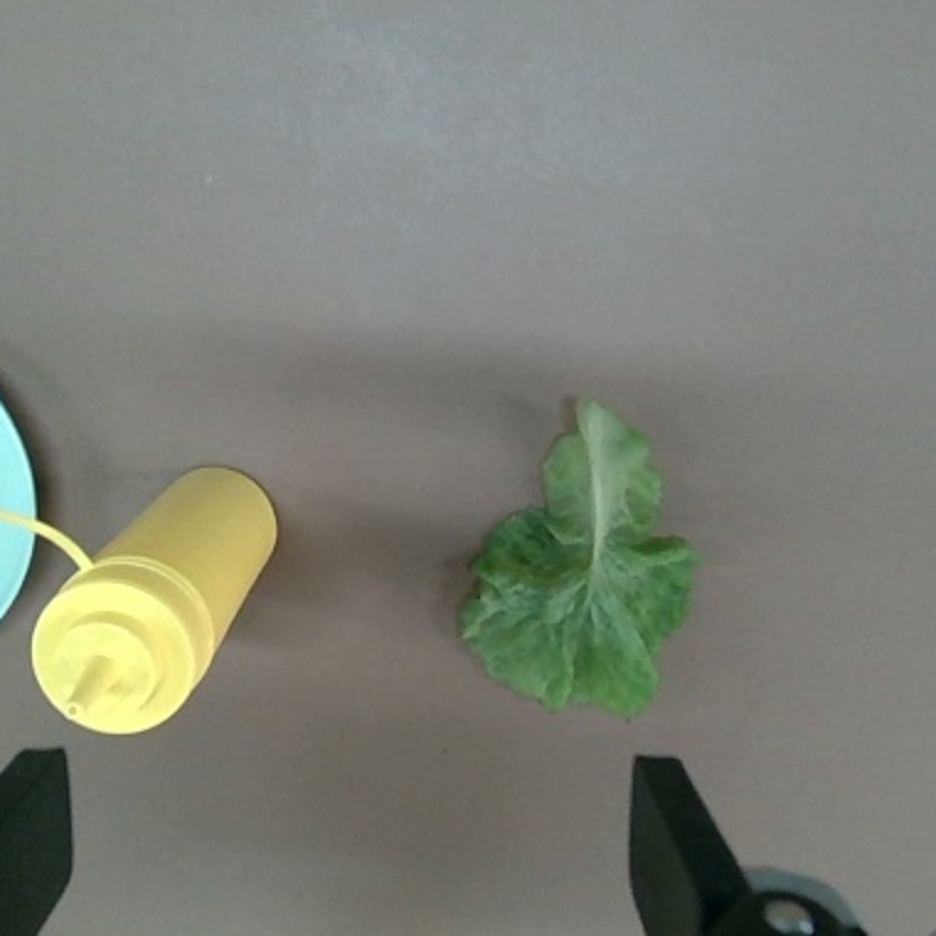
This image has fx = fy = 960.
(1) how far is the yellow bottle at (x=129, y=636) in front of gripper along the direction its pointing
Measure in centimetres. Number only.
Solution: 17.1
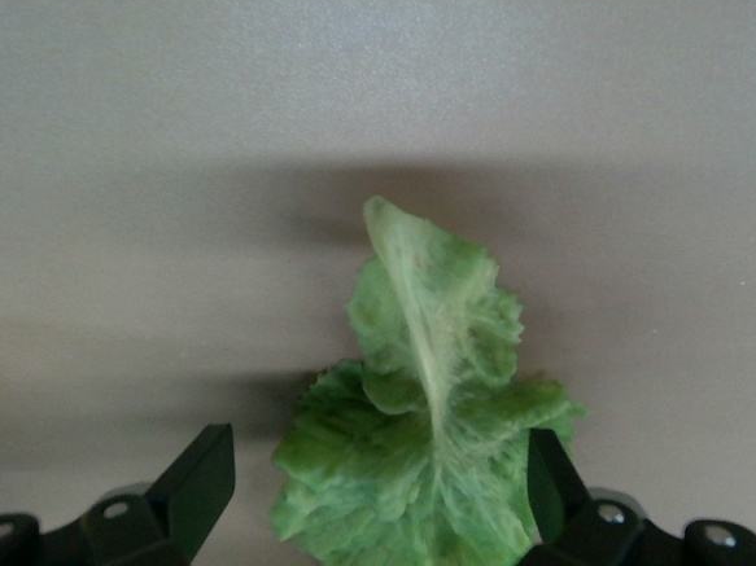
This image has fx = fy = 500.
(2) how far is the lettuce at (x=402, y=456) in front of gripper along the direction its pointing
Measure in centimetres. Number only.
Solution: 1.8
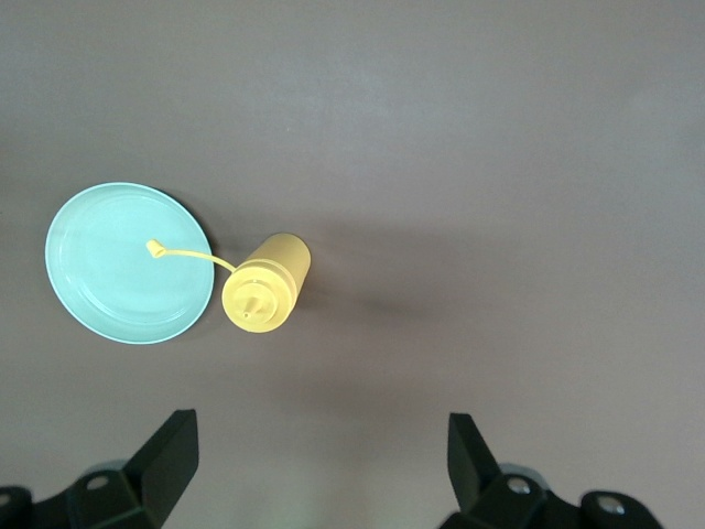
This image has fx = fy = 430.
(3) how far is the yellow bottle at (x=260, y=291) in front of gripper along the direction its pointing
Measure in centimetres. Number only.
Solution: 20.4
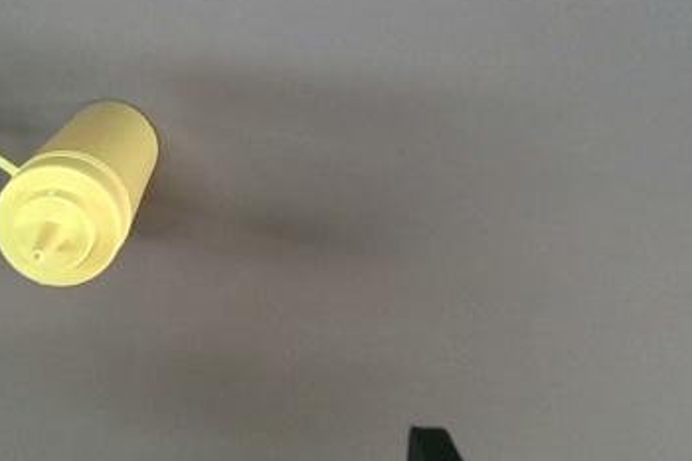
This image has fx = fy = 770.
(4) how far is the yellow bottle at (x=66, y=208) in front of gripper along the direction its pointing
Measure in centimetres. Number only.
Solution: 19.5
